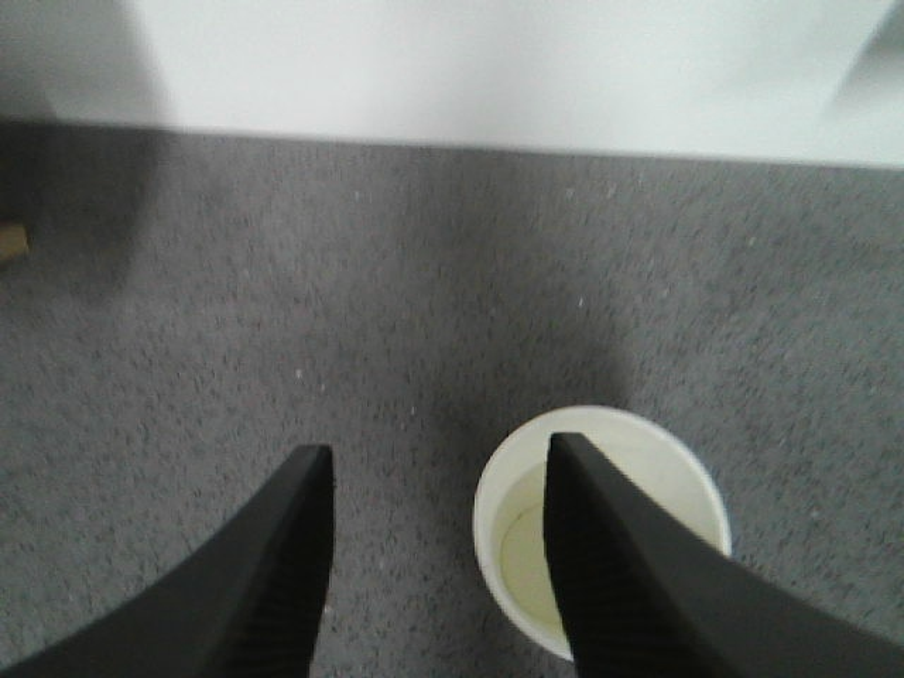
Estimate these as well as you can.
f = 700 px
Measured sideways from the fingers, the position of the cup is 3.5 inches right.
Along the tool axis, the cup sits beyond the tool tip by 5.1 inches.
